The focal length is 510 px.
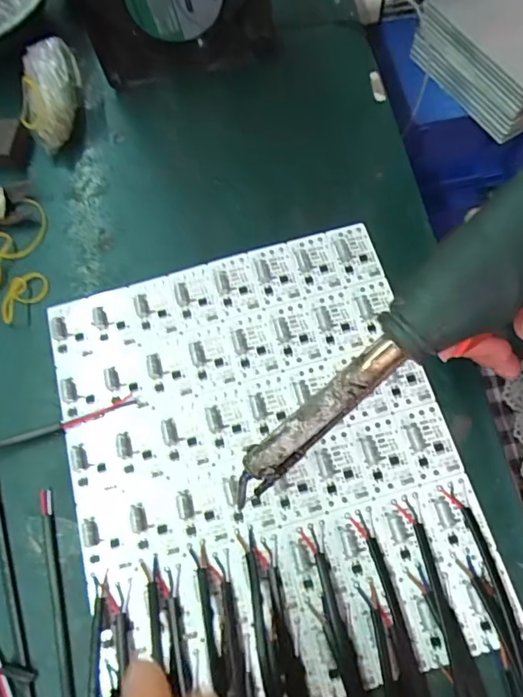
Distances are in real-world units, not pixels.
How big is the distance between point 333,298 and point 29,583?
223 millimetres

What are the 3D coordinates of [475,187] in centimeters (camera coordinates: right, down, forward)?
(38.7, -29.3, 91.7)

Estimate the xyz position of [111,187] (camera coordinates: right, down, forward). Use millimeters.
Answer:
(-100, -108, 339)

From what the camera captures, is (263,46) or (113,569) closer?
(113,569)

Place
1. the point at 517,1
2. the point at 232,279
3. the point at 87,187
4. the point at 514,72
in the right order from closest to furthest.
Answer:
1. the point at 232,279
2. the point at 87,187
3. the point at 514,72
4. the point at 517,1

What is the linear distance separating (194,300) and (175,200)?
7.6 centimetres

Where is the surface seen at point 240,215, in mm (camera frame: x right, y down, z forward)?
(-14, -85, 324)

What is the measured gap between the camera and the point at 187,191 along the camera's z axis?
1.109ft

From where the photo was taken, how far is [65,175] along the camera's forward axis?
348 millimetres

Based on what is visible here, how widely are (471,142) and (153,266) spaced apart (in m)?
0.69

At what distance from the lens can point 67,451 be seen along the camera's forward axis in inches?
10.91

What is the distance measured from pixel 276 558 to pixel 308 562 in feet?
0.05

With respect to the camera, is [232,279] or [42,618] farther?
[232,279]

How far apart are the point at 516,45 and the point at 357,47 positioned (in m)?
0.45

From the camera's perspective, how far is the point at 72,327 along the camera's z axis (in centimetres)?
30.3

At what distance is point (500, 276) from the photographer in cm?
18.9

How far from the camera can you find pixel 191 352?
0.29 metres

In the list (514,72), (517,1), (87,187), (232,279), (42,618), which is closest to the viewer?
(42,618)

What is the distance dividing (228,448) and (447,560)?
0.12m

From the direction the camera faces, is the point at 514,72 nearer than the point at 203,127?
No

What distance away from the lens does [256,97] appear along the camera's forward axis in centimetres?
35.7

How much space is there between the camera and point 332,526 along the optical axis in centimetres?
25.7

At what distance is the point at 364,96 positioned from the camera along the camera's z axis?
0.36 meters
